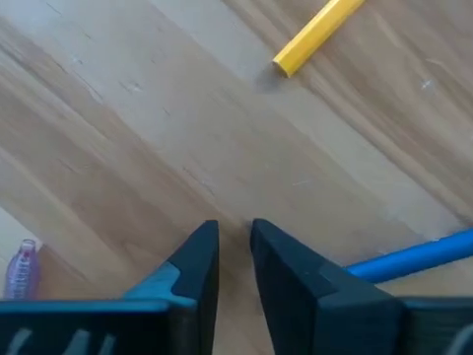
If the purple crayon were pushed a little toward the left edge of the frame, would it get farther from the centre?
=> Yes
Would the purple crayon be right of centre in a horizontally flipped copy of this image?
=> Yes
